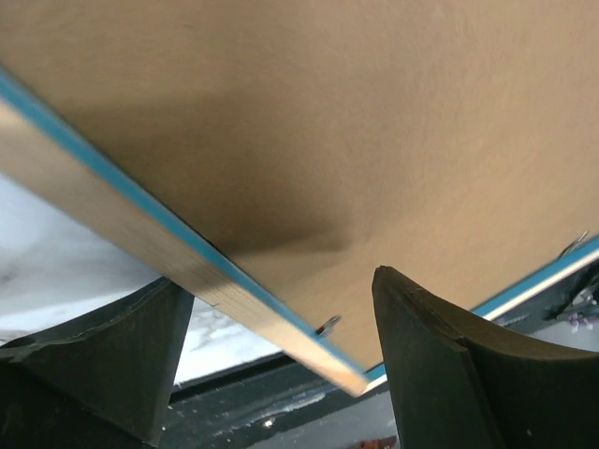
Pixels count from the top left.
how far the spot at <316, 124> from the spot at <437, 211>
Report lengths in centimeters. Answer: Just about 8.9 cm.
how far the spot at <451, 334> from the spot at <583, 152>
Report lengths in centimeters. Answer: Just about 17.9 cm.
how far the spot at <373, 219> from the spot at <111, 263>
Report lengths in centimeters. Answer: Just about 10.7 cm.
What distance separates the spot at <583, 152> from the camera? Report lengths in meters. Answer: Around 0.195 m.
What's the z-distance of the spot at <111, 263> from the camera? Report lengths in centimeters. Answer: Depth: 13.3 cm.
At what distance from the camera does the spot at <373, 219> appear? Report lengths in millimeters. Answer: Looks like 163 mm.
